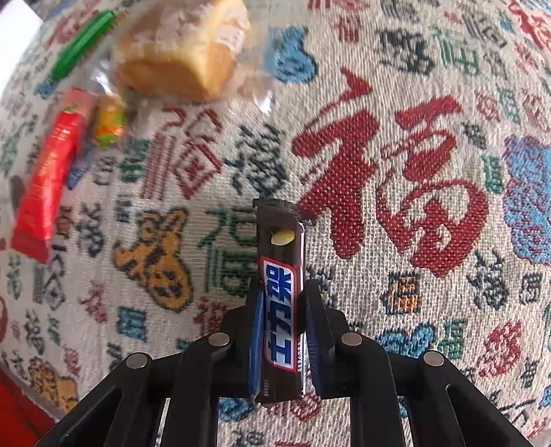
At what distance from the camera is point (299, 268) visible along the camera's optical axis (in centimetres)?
11.0

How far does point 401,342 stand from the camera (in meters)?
0.12

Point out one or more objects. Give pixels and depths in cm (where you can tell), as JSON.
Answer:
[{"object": "red pack", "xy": [48, 173]}, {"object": "bagged bread", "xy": [183, 47], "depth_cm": 11.4}, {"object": "green stick pack", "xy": [83, 42], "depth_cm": 17.6}, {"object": "dark brown chocolate bar", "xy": [282, 291], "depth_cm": 10.9}]

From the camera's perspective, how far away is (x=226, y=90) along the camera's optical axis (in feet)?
0.51

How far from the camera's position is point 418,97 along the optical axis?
0.14 m

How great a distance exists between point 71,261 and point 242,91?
0.545ft

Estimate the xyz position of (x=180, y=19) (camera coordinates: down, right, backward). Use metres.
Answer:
(-0.115, -0.055, -0.114)

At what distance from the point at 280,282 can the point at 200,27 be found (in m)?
0.14

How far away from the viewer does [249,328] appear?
0.08 meters

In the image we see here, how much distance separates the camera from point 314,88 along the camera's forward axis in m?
0.15

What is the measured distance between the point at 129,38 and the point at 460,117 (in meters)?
0.22

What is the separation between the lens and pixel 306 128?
147 millimetres

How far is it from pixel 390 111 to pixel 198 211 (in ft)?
0.42

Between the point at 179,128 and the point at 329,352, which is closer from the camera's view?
the point at 329,352

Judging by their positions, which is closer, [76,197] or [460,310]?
[460,310]

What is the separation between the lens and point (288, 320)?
10.7 cm

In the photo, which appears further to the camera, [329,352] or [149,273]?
[149,273]

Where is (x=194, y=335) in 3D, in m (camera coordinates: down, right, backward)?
(0.061, -0.045, -0.134)
